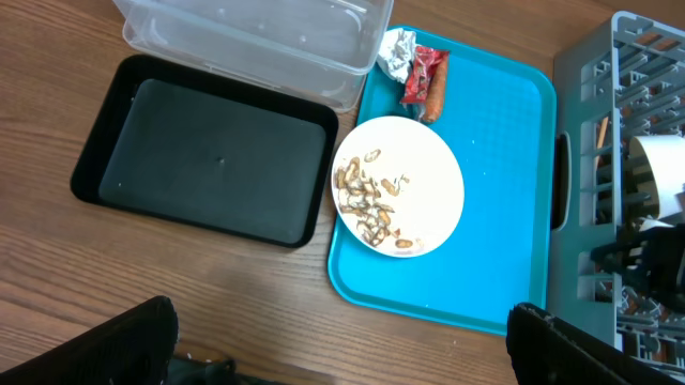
Prompt: Pulling the black tray at x=206, y=160 to centre it in the picture: is the leading edge its right or left side?
Response: Right.

Prompt: Which of the red wrapper or the white cup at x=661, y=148 sits with a smaller gap to the image's lower border?
Response: The white cup.

Prompt: An instruction says 'move ___ from the white cup to reach the red wrapper' in the camera's view. Which word would make it wrong, left or right?
Response: Right.

Prompt: Suppose the robot is aiming for the white cup but is positioned above the red wrapper by mistake. To fix this, should it move right or left?
Response: Right.

Prompt: In a top-to-bottom list of what's in the photo, would the red wrapper be placed ahead of the white cup?
Response: Yes.

